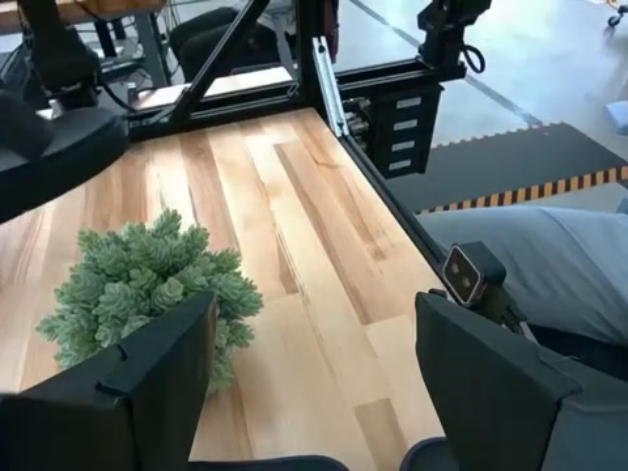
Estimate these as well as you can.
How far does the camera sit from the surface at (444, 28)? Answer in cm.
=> Approx. 72cm
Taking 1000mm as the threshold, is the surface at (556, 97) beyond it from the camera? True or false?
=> True
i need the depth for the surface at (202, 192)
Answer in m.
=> Approx. 0.56m
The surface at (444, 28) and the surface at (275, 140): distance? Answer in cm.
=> Approx. 34cm
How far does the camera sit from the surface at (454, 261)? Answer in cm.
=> Approx. 41cm
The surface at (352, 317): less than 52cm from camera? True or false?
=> True
